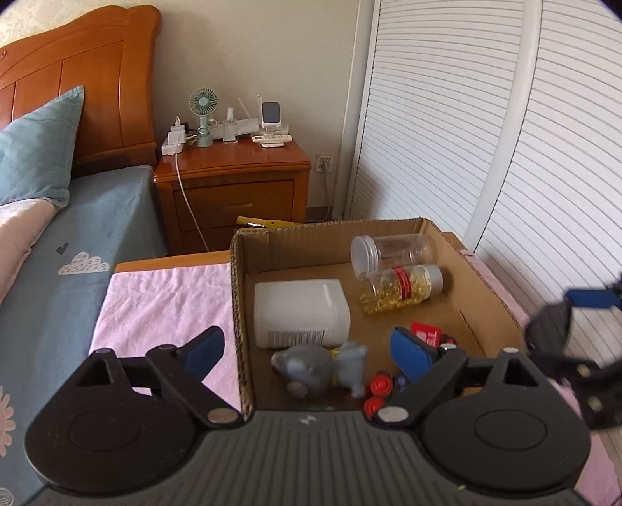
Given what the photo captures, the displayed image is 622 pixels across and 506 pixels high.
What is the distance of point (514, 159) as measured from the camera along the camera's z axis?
1.540 ft

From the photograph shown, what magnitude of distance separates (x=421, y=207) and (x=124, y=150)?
1001 mm

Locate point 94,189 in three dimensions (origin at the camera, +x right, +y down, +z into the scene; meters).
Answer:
(-0.641, -0.214, 0.677)

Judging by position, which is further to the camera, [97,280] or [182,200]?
[182,200]

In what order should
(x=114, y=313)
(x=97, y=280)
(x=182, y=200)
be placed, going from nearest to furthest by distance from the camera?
1. (x=114, y=313)
2. (x=97, y=280)
3. (x=182, y=200)

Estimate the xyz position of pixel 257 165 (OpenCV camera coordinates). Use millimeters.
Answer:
(-147, -275, 796)

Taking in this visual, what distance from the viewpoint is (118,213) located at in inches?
23.61

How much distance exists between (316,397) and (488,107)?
70.1cm

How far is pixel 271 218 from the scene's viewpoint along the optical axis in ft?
3.08

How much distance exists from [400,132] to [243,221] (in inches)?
24.26

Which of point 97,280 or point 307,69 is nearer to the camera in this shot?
point 97,280

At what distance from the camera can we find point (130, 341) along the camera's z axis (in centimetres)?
26.2

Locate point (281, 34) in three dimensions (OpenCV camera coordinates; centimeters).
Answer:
(-10.4, -87.3, 86.1)

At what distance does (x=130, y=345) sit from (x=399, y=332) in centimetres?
27.2

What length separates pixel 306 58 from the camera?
952 millimetres

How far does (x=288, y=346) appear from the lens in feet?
0.79

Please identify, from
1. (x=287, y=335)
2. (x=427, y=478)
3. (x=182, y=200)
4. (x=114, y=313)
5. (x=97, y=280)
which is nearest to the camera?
(x=427, y=478)

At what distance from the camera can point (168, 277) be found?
0.34m

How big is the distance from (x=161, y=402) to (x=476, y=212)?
717mm

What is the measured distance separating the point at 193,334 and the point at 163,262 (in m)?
0.13

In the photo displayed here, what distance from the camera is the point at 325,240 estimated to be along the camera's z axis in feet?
1.13

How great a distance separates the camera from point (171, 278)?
340mm

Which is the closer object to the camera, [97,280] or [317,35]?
[97,280]
